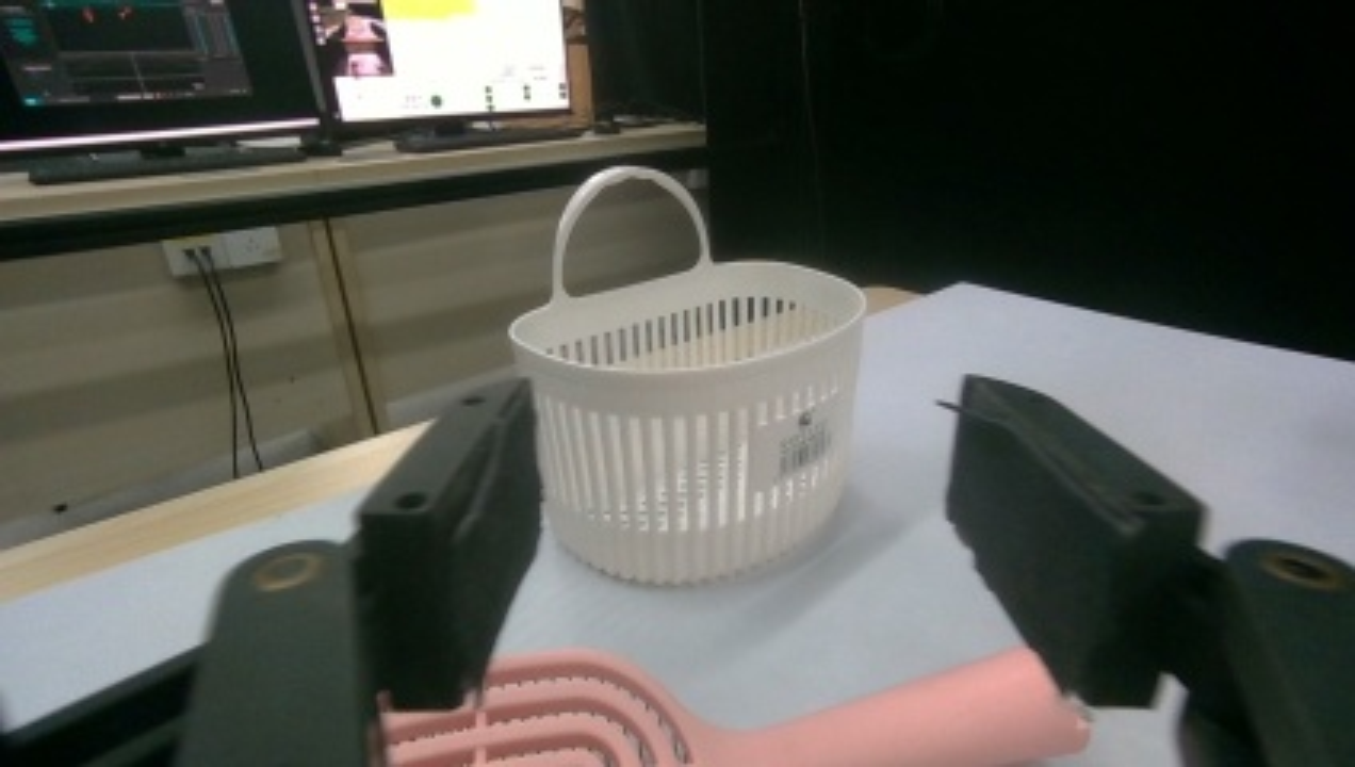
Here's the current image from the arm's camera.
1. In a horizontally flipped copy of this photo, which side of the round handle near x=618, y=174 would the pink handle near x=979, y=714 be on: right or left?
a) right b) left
b)
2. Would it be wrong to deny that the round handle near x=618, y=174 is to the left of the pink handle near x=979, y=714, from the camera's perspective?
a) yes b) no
a)
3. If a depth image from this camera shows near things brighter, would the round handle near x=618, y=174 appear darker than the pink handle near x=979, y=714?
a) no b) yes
b)
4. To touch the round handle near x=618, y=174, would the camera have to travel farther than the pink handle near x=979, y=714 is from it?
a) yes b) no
a)
